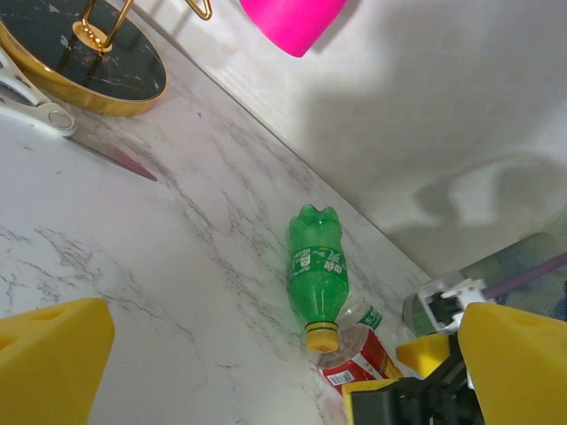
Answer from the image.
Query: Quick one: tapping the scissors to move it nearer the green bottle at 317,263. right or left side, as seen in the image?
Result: left
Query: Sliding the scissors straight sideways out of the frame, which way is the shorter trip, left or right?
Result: left
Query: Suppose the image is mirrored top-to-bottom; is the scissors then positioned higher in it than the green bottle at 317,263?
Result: no
